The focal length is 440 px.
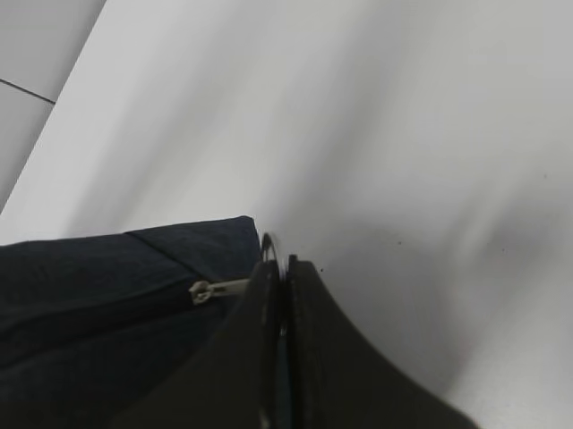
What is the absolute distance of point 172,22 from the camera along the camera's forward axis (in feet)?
1.613

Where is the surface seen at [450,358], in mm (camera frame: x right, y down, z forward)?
(73, 72, 198)

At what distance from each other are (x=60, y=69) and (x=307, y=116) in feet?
1.927

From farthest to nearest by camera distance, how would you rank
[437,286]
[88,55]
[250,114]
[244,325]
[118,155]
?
1. [88,55]
2. [118,155]
3. [250,114]
4. [437,286]
5. [244,325]

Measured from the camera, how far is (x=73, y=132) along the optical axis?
0.585 meters

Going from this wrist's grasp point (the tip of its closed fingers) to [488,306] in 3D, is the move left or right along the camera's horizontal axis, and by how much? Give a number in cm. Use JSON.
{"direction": "right", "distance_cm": 8.9}

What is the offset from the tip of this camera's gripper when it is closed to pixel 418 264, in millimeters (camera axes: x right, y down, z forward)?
(66, 8, 99)

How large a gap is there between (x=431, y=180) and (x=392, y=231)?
0.034 metres

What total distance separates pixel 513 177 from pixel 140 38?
473 millimetres

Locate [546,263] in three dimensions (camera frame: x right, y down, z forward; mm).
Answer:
(108, 27, 186)

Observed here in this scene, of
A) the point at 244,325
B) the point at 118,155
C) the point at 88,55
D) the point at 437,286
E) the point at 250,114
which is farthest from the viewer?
the point at 88,55

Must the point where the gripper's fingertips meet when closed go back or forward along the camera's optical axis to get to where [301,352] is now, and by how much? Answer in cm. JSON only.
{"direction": "back", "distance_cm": 4.4}

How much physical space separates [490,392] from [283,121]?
21.2cm

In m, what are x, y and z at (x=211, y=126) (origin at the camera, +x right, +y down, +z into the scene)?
(-0.066, -0.062, 0.379)

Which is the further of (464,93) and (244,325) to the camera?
(464,93)

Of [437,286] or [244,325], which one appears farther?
[437,286]

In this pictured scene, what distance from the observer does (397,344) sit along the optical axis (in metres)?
0.215

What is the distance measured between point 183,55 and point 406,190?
0.307 m

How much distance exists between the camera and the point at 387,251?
23.4 centimetres

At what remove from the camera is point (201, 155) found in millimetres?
374

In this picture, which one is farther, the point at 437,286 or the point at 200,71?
the point at 200,71

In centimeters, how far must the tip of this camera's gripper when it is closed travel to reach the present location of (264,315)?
3.4

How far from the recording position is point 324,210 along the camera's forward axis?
0.269m

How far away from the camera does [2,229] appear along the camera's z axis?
656mm

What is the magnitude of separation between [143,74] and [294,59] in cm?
23.8

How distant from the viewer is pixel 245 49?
14.95 inches

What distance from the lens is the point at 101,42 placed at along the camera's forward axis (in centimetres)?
61.9
